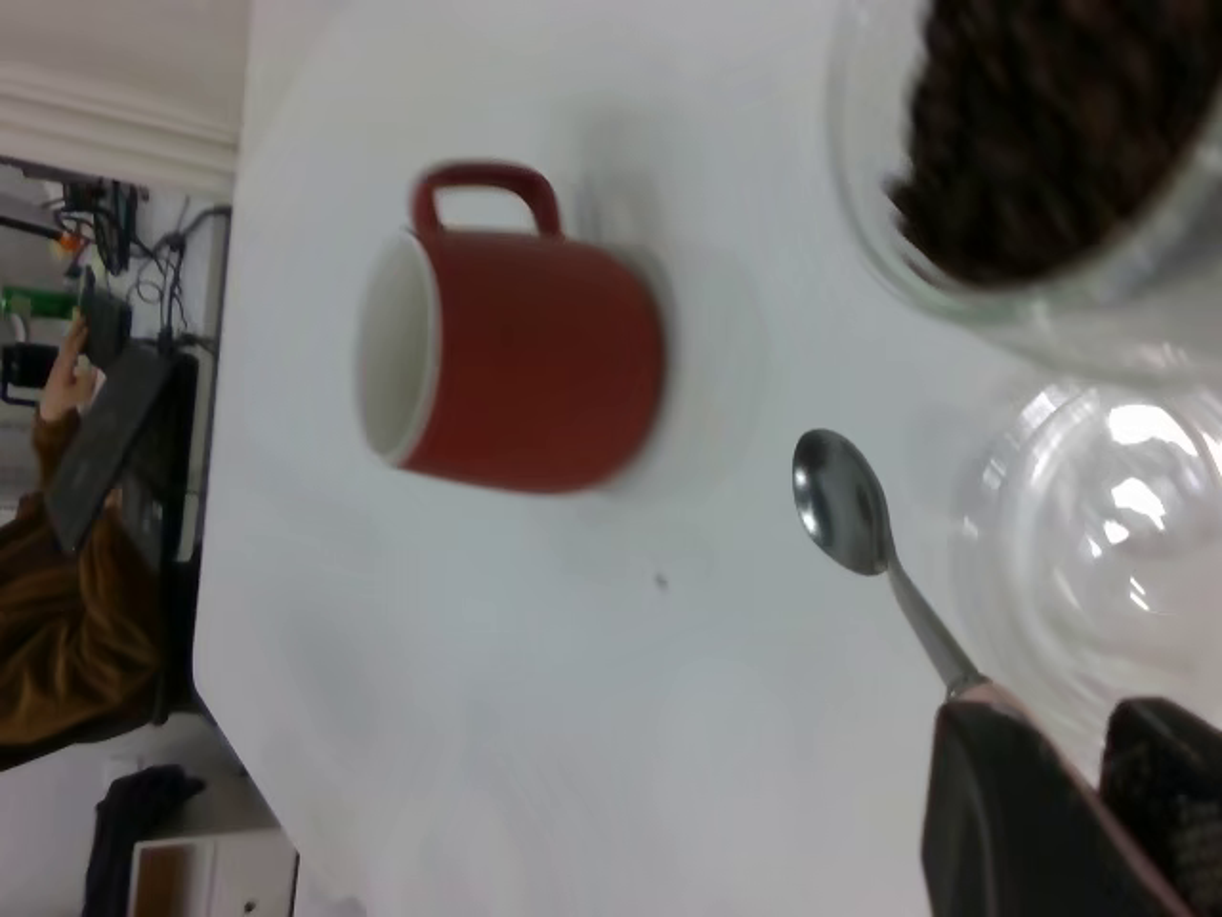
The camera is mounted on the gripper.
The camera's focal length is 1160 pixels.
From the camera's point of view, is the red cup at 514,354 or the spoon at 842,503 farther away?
The more distant is the red cup.
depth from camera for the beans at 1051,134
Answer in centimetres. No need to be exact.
About 19 cm from the camera.
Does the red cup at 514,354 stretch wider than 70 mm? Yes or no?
yes
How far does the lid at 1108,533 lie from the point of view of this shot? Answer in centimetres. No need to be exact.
The lid at 1108,533 sits about 26 cm away.
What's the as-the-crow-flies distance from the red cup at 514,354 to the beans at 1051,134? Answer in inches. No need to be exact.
Best guess: 8 in.
